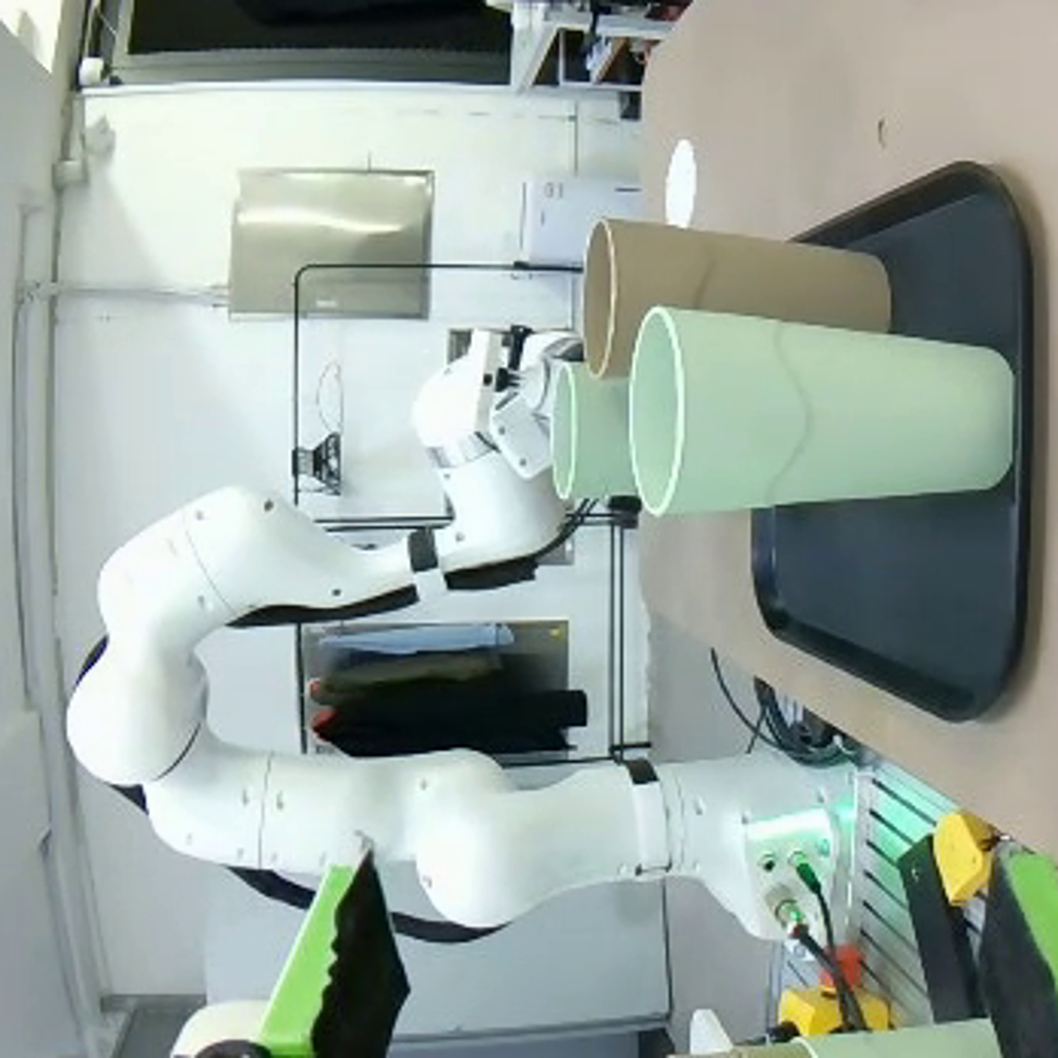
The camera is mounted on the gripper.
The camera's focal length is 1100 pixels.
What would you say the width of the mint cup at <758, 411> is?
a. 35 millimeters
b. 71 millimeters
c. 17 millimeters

b

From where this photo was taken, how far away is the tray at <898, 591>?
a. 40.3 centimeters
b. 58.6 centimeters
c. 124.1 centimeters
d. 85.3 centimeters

b

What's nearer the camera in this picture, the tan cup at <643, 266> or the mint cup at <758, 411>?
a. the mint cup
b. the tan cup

a

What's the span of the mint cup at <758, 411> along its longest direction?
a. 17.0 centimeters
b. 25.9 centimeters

a

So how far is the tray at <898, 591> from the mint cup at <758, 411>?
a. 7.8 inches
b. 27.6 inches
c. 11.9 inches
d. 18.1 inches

a

